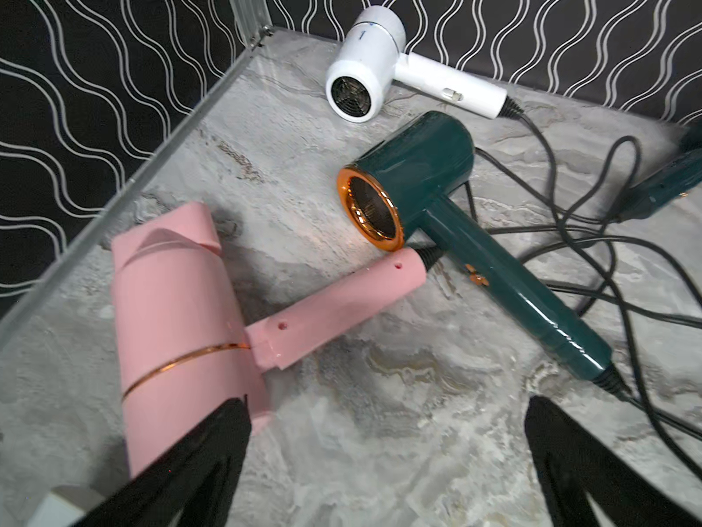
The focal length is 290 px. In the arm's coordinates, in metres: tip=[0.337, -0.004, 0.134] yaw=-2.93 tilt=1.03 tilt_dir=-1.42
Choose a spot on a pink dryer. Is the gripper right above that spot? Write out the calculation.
Pink dryer: pixel (176, 318)
Spot straight below the gripper: (369, 430)
Offset right in the picture ≈ -0.115 m
Offset up in the picture ≈ 0.049 m
Picture right, in the arm's axes = (cos(yaw), sin(yaw)) = (cos(-2.93), sin(-2.93)) = (-0.978, -0.210)
Picture up, in the arm's axes = (-sin(yaw), cos(yaw)) = (0.210, -0.978)
Move = offset right × picture right + offset up × picture up = -0.115 × (-0.978, -0.210) + 0.049 × (0.210, -0.978) = (0.123, -0.024) m
Goal = tip + move = (0.337, -0.004) + (0.123, -0.024) = (0.460, -0.028) m
Length of the move = √(0.123² + (-0.024)²) = 0.125 m
Lined up (within 0.02 m)? 0.125 ≥ 0.02, so no
